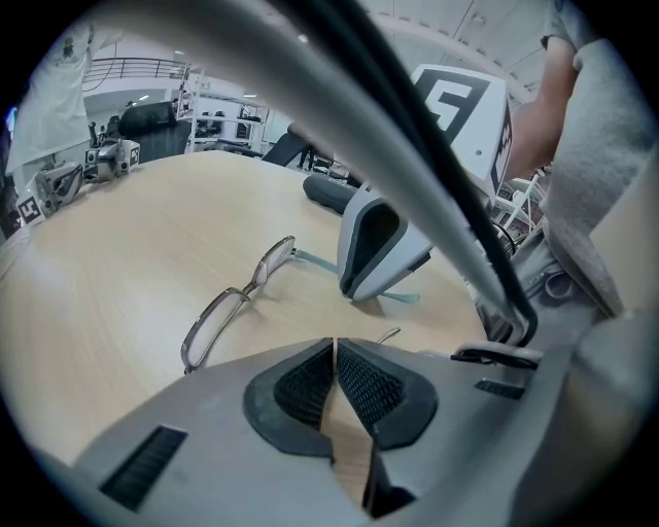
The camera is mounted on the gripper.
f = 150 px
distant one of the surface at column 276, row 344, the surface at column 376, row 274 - the surface at column 376, row 274
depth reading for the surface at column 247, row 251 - 17.0 cm
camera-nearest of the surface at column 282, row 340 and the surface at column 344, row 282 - the surface at column 282, row 340
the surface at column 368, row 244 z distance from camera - 14.6 cm
